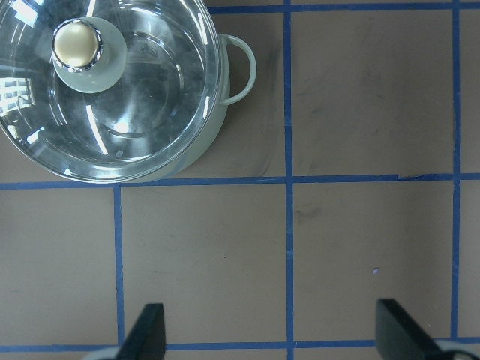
how much to nudge the hand left or right for the pot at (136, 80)
Round it.
Left by 14 cm

Report the pot's offset above or below the gripper's aim line in the gripper's frame. Round it.
Up by 16 cm

What forward advance puts the fingertips level with the pot? Round it.
~28 cm

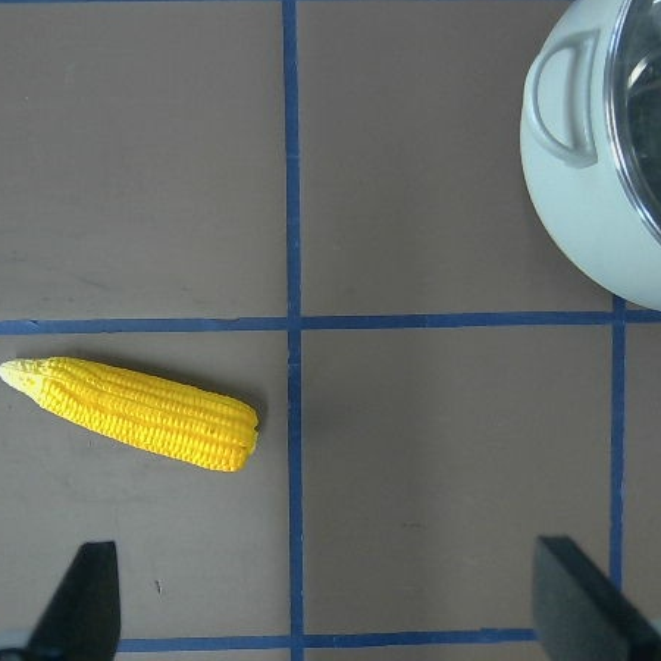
how much to nudge the hand left or right for the corn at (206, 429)
Round it.
Left by 5 cm

Report the pot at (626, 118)'s offset above or below the gripper's aim line in the gripper's frame. Round it.
Up by 14 cm

What forward advance puts the fingertips level with the pot? Round it.
~21 cm

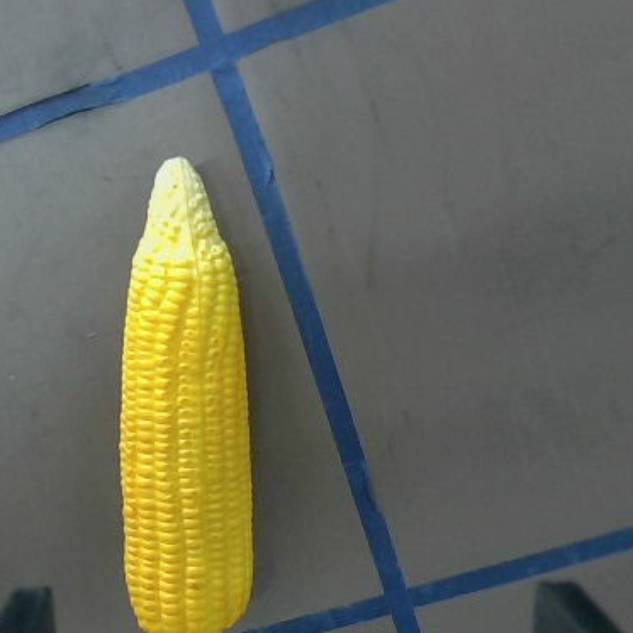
how much to nudge the hand left or right for the corn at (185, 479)
Round it.
Left by 3 cm

What forward advance puts the fingertips level with the corn? Round it.
~12 cm

